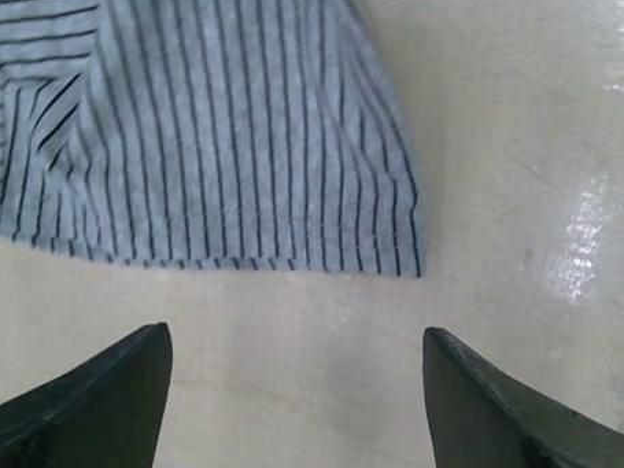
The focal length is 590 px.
Compared with the fingertips, the grey striped underwear located at x=136, y=99 sits off to the side by 54 millimeters left.
The grey striped underwear located at x=136, y=99 lies at roughly 192 millimeters from the camera.
